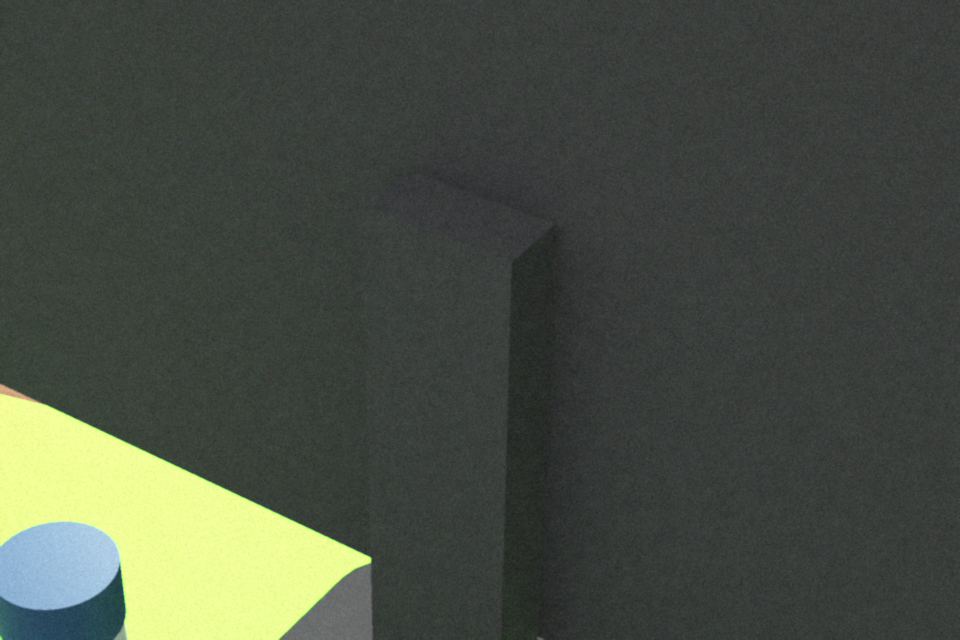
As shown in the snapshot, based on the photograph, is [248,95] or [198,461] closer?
[248,95]

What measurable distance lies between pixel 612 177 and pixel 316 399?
0.584 feet

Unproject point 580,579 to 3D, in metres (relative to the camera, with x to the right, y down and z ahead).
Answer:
(0.035, 0.090, 0.711)

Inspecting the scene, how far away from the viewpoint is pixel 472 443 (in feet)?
2.185

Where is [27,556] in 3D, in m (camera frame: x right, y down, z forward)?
(-0.105, 0.055, 0.478)

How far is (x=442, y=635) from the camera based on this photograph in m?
0.726

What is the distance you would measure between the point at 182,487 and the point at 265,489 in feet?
0.585

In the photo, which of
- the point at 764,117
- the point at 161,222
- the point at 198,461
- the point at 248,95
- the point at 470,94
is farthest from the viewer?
the point at 198,461

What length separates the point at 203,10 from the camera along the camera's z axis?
0.674 m

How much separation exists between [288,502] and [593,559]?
138 mm

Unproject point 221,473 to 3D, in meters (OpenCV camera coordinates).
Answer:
(-0.100, 0.060, 0.797)

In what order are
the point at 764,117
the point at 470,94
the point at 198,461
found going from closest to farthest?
the point at 764,117 → the point at 470,94 → the point at 198,461

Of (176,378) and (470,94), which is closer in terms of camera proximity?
(470,94)

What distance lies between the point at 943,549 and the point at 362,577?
1.122 ft

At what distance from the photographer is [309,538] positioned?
0.928m

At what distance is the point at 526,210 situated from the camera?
638mm

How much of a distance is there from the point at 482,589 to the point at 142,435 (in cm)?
18.2

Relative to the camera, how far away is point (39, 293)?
80.5 cm

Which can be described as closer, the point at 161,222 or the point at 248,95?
the point at 248,95

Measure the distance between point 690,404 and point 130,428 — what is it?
0.270 m

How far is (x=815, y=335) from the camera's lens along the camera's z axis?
599 mm

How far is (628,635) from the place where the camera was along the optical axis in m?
0.711

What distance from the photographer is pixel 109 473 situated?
96.3 cm
